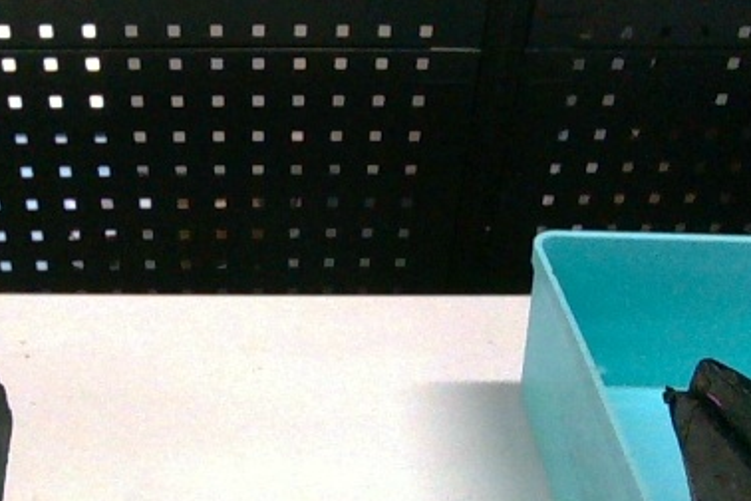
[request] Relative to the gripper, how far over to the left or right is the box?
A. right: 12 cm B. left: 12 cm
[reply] A. right: 12 cm
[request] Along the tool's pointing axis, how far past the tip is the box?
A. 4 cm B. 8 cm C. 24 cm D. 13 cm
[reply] D. 13 cm
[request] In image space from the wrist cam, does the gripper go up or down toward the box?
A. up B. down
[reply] B. down
